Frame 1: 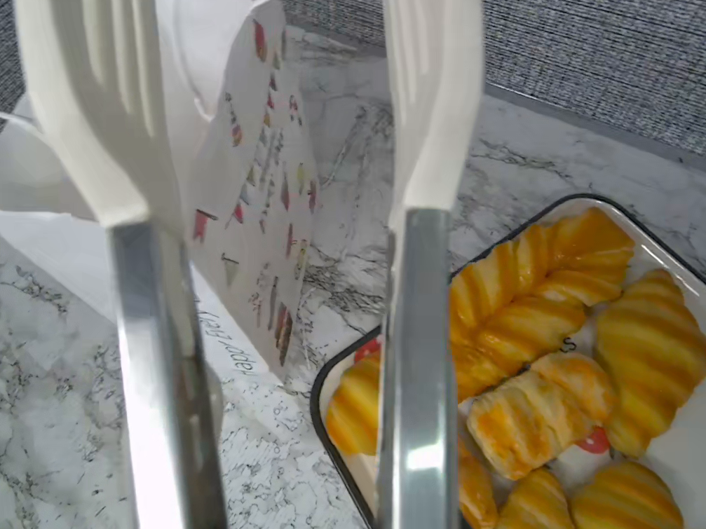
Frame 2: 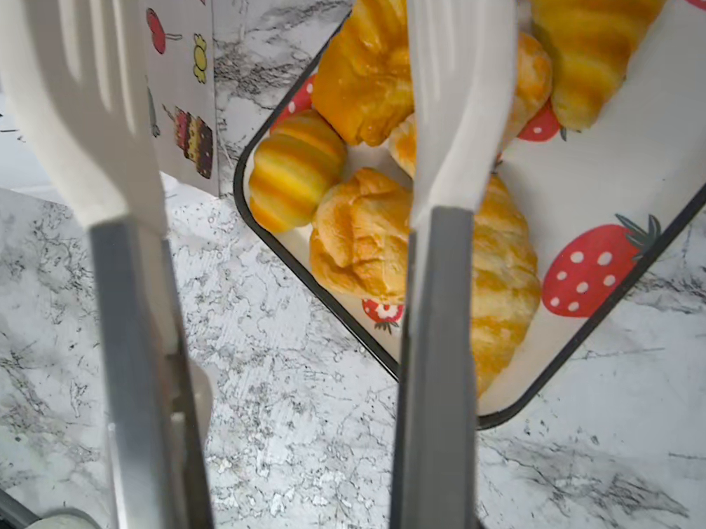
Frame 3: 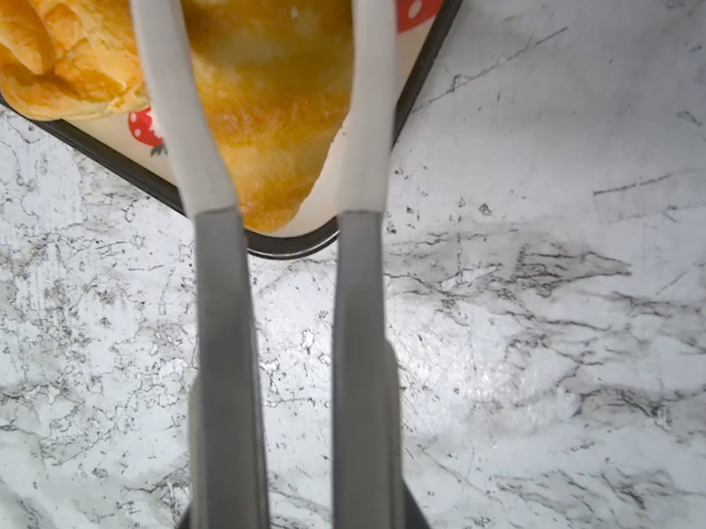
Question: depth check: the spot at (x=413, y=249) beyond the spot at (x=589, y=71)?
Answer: yes

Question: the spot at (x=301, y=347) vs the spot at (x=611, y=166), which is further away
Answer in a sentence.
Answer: Ranking the spot at (x=301, y=347) and the spot at (x=611, y=166) by depth, the farther comes out as the spot at (x=301, y=347).

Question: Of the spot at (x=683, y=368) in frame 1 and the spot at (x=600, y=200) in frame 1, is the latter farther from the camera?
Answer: yes

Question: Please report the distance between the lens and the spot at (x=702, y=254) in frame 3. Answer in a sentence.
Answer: The camera is separated from the spot at (x=702, y=254) in frame 3 by 7.2 inches.

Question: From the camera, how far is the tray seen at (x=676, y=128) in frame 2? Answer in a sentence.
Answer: The tray seen at (x=676, y=128) in frame 2 sits 12.5 inches from the camera.

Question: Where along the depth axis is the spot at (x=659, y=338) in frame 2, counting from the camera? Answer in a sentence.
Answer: The spot at (x=659, y=338) in frame 2 is at a depth of 12.3 inches.

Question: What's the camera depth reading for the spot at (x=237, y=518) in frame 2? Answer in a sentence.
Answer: Seen from the camera, the spot at (x=237, y=518) in frame 2 lies at a depth of 14.3 inches.

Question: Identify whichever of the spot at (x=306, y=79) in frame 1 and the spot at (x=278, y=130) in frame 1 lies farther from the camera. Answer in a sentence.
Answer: Of the spot at (x=306, y=79) in frame 1 and the spot at (x=278, y=130) in frame 1, the camera is farther from the spot at (x=306, y=79) in frame 1.

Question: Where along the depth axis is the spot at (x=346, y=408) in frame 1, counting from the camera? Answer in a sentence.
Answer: Along the camera's viewing axis, the spot at (x=346, y=408) in frame 1 is 15.5 inches out.

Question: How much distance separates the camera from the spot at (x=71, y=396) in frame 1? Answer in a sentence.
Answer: In camera coordinates, the spot at (x=71, y=396) in frame 1 has a depth of 18.0 inches.

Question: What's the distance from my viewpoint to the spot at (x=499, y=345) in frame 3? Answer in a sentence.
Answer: The spot at (x=499, y=345) in frame 3 is at a depth of 8.1 inches.

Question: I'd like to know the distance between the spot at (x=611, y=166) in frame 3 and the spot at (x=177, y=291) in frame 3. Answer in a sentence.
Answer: Measured in 3D, the distance from the spot at (x=611, y=166) in frame 3 to the spot at (x=177, y=291) in frame 3 is 7.7 inches.

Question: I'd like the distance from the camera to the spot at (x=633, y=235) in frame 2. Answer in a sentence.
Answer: The spot at (x=633, y=235) in frame 2 appears at a camera distance of 12.3 inches.

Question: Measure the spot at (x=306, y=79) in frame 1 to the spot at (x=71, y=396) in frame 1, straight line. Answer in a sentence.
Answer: From the spot at (x=306, y=79) in frame 1 to the spot at (x=71, y=396) in frame 1 it is 17.7 inches.

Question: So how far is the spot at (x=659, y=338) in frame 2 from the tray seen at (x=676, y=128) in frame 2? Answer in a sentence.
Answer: The 3D distance between the spot at (x=659, y=338) in frame 2 and the tray seen at (x=676, y=128) in frame 2 comes to 4.9 inches.

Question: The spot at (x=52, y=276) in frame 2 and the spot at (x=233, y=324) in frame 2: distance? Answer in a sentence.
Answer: From the spot at (x=52, y=276) in frame 2 to the spot at (x=233, y=324) in frame 2 it is 8.0 inches.

